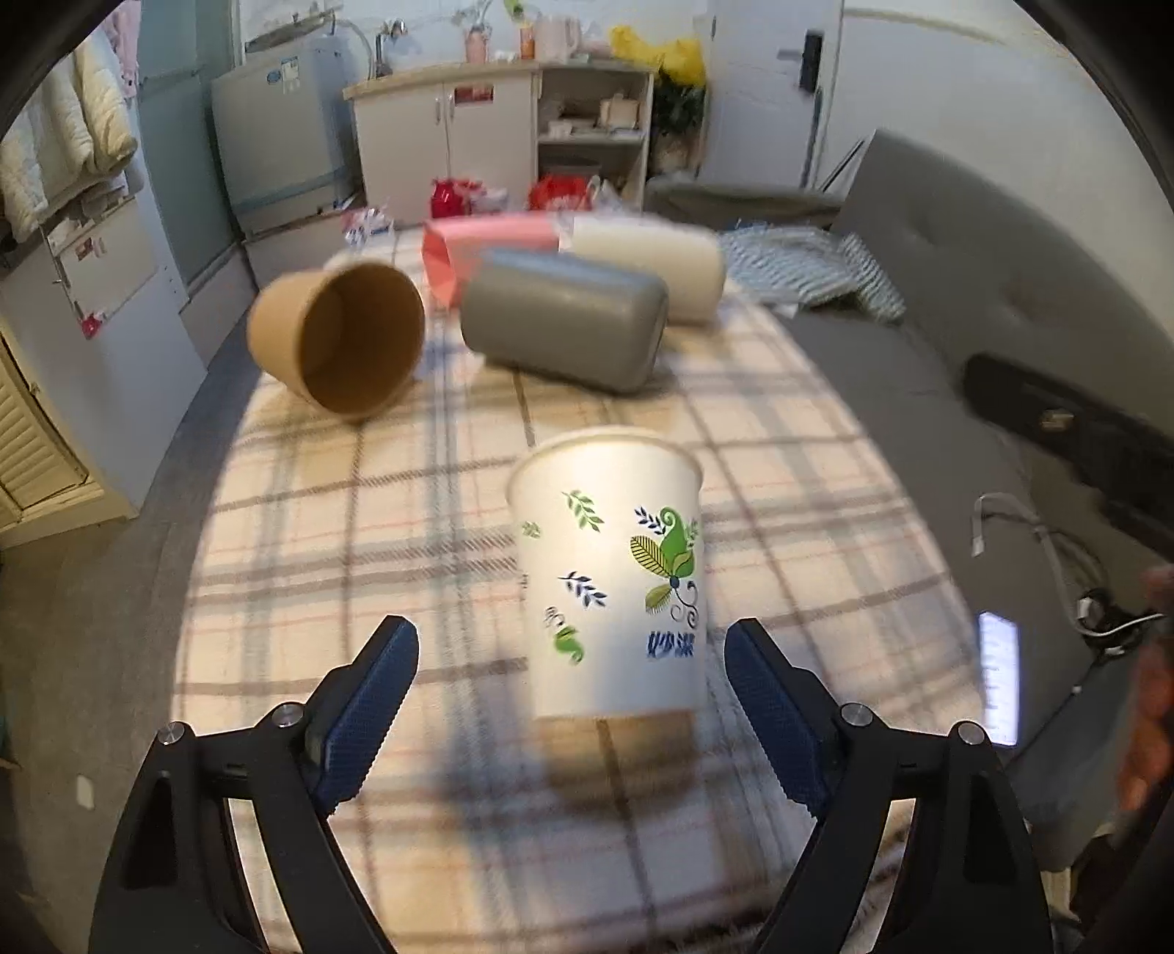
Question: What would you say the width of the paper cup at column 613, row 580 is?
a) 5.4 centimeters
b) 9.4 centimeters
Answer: a

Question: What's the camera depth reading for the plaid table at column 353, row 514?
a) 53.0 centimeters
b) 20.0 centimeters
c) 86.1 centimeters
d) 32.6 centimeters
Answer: b

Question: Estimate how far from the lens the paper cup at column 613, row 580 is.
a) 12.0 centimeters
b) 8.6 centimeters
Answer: a

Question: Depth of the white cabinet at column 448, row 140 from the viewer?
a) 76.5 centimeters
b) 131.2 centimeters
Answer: b

